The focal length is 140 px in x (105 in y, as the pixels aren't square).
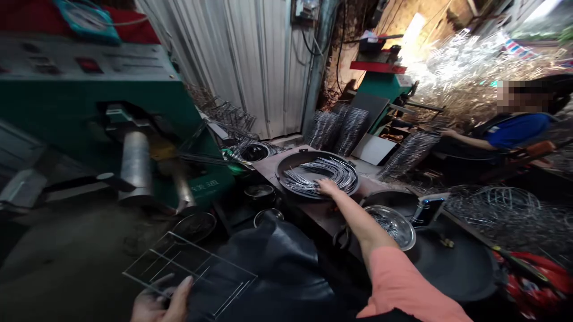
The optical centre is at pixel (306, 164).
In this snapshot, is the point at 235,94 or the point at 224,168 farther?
the point at 235,94

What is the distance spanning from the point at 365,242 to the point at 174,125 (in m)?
0.72

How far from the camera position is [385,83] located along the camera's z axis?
1.25 m

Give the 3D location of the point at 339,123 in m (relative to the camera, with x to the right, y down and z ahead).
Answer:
(0.368, -0.600, 1.579)

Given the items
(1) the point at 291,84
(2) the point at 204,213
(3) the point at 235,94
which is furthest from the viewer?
(1) the point at 291,84

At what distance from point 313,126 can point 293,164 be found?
79.3 cm

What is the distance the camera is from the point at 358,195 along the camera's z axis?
2.298 ft

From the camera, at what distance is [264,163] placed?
822mm

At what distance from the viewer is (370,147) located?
169.7 centimetres

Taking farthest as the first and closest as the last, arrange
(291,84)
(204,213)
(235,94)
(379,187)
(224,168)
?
(291,84) → (235,94) → (204,213) → (224,168) → (379,187)

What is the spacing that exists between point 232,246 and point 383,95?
5.676ft

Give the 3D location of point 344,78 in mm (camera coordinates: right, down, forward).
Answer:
(491, -1445, 1816)

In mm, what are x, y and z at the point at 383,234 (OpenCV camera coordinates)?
(175, 213, 321)

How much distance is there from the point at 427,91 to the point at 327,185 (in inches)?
126.94

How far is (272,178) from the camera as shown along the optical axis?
720 mm

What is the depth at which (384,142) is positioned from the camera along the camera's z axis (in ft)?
5.16

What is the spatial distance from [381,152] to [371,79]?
96.4 centimetres

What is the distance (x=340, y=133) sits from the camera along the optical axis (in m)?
1.59

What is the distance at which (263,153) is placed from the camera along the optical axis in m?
1.20

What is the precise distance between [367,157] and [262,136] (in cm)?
127.7

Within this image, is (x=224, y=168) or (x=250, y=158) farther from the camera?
(x=250, y=158)

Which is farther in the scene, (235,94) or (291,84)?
(291,84)

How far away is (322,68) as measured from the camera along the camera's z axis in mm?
1232
